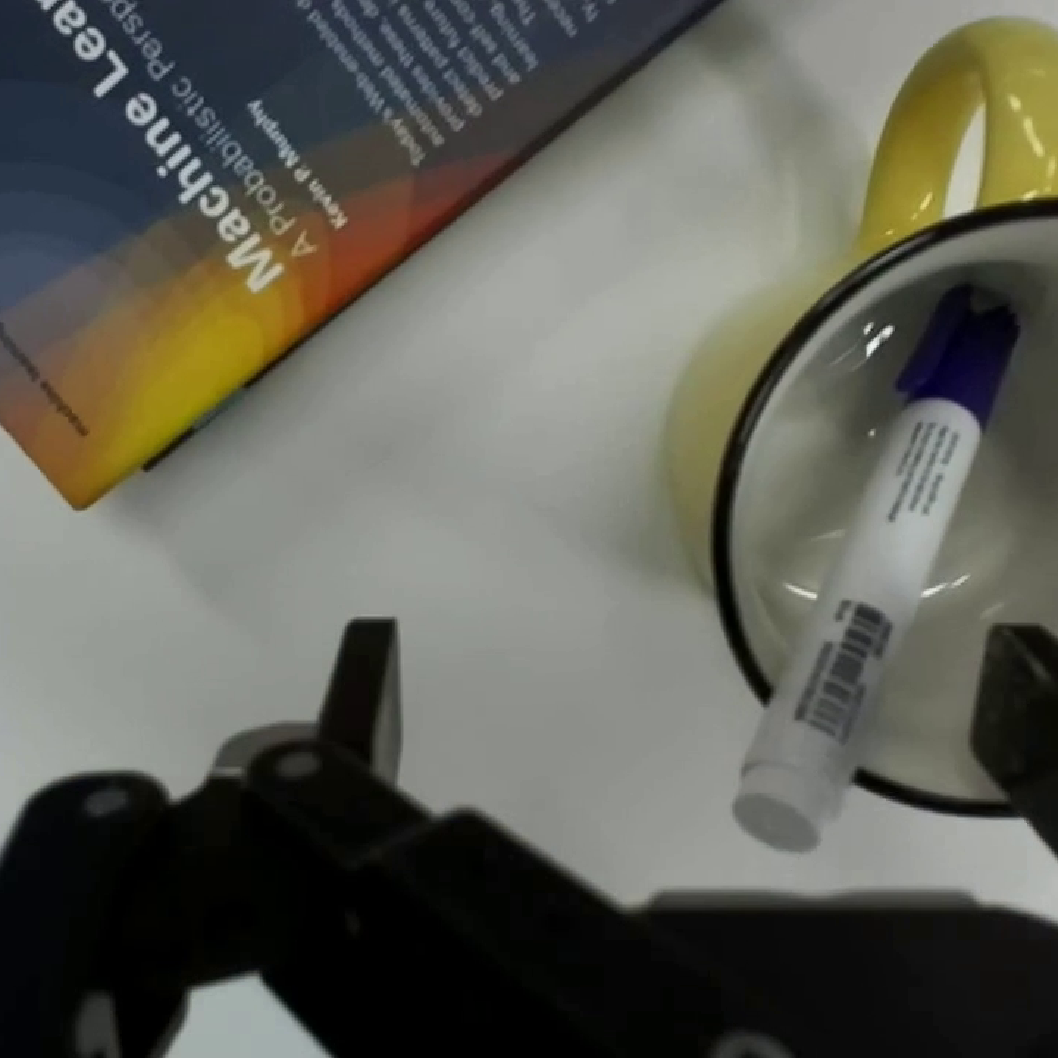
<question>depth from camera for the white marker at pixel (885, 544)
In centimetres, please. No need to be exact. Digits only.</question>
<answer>18</answer>
